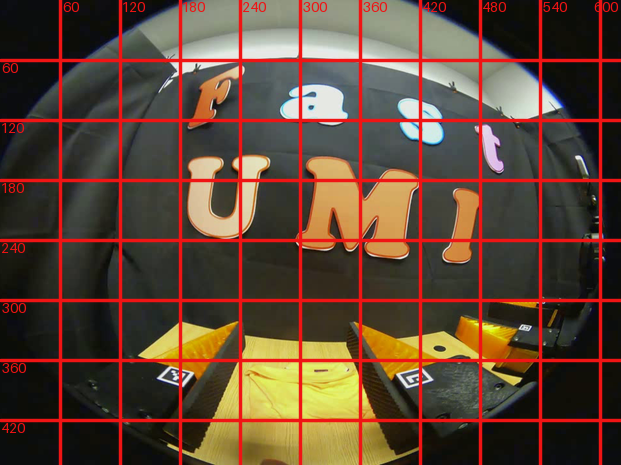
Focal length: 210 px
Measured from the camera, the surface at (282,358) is 21 in away.
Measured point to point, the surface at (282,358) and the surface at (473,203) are 37 in apart.
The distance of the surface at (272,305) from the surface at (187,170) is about 24 in.
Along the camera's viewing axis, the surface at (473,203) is 25 in out.
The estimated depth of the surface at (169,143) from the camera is 23 in.
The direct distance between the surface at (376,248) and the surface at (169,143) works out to 34 in.
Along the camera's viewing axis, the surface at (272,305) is 25 in out.
